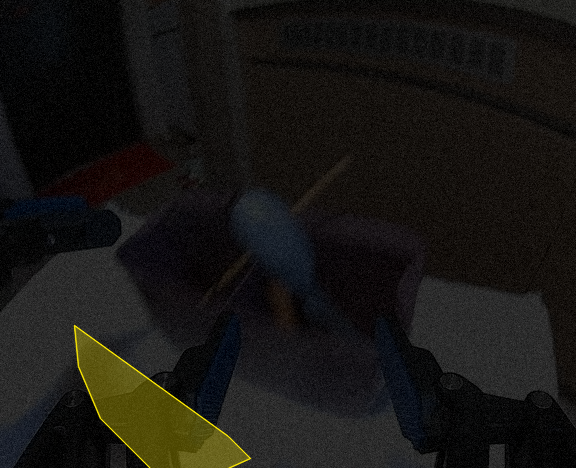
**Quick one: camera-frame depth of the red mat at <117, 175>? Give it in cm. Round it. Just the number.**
180

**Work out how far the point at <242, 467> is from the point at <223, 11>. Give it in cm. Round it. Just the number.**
104

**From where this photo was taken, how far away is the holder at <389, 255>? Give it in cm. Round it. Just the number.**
18

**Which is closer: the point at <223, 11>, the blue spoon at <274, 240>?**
blue spoon at <274, 240>

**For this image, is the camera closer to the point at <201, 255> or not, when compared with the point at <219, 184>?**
yep

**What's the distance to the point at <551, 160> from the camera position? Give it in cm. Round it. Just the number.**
39

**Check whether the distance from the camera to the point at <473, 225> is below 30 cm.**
nope

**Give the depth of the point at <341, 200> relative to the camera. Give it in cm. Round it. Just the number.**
87

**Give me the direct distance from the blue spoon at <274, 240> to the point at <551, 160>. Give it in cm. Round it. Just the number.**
50

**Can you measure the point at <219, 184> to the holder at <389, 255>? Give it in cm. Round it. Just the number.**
99

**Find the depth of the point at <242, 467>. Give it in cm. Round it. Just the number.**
17

